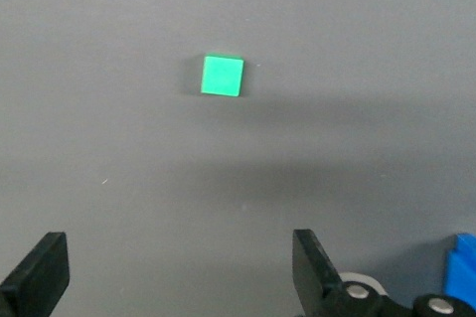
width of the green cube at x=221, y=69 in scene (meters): 0.037
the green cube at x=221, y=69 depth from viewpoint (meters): 0.365
